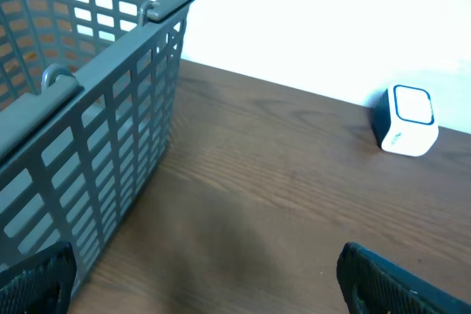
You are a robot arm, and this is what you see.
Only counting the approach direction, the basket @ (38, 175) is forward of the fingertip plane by 6.2 centimeters.
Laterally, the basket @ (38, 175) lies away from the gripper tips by 8.9 centimeters to the left.
